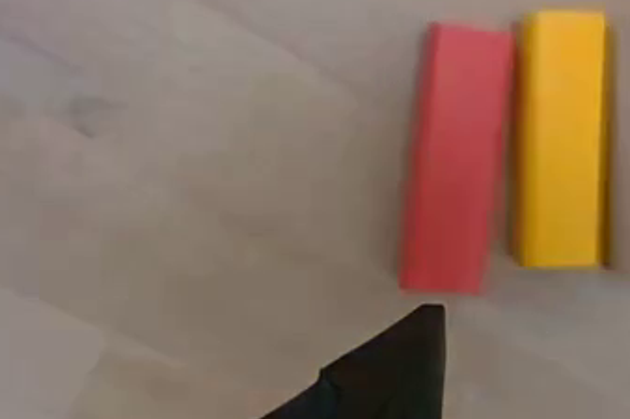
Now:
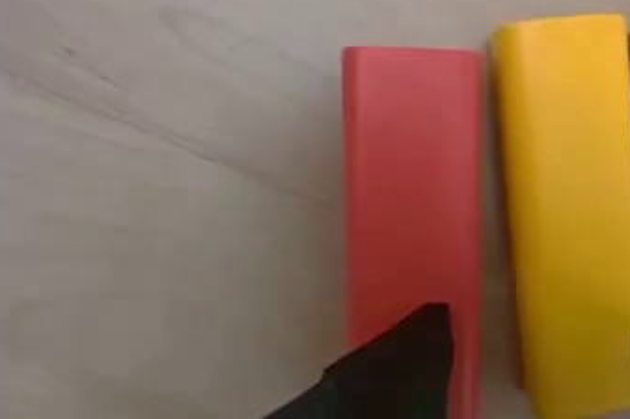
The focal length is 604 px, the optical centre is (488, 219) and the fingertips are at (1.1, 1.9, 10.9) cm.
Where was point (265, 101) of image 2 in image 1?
[361, 36]
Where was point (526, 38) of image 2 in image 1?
[543, 25]
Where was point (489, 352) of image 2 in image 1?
[492, 232]
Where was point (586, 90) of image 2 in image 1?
[576, 70]
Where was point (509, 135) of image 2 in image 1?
[526, 88]
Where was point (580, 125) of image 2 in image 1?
[569, 95]
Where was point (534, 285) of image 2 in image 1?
[530, 210]
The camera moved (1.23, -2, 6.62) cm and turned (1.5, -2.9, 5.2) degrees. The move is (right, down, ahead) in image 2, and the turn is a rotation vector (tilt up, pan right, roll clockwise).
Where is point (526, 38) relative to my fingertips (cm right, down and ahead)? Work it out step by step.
Same point in image 1: (543, 25)
Lens distortion: small
Without the rotation = (543, 25) rotated by (-1.5, 2.9, -5.2) degrees = (556, 36)
Shift in x = 556 - 526 = 30 px
Pixels from centre = 556 - 488 = 68 px
Depth = (focal length · move right - pixels from centre · move ahead) / shift = (604 · 1.23 - 68 · 6.62) / 30 = (742.92 - 450.16) / 30 = 292.76 / 30 = 9.8 cm
Right of the camera = (x - centre x) · depth / focal length = (526 - 488) · 9.8 / 604 = 0.6 cm
Down from the camera = (y - centre y) · depth / focal length = (38 - 219) · 9.8 / 604 = -2.9 cm
Offset = (right, down, depth) - fingertips = (0.6, -2.9, 9.8) - (1.1, 1.9, 10.9) = (-0.5, -4.8, -1.1) cm
If I closed now, would that point be between the fingertips? no
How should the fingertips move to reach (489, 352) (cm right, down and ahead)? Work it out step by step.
Same point in image 1: (492, 232)
Lens distortion: small
Without the rotation = (492, 232) rotated by (-1.5, 2.9, -5.2) degrees = (524, 246)
Shift in y = 246 - 352 = -106 px
Pixels from centre = 246 - 219 = 27 px
Depth = (focal length · move down - pixels from centre · move ahead) / shift = (604 · (-2) - 27 · 6.62) / (-106) = (-1208 - 178.74) / (-106) = -1386.74 / (-106) = 13.1 cm
Right of the camera = (x - centre x) · depth / focal length = (489 - 488) · 13.1 / 604 = 0.0 cm
Down from the camera = (y - centre y) · depth / focal length = (352 - 219) · 13.1 / 604 = 2.9 cm
Offset = (right, down, depth) - fingertips = (0.0, 2.9, 13.1) - (1.1, 1.9, 10.9) = (-1.1, 1.0, 2.2) cm
If I closed now, would that point be between the fingertips? no
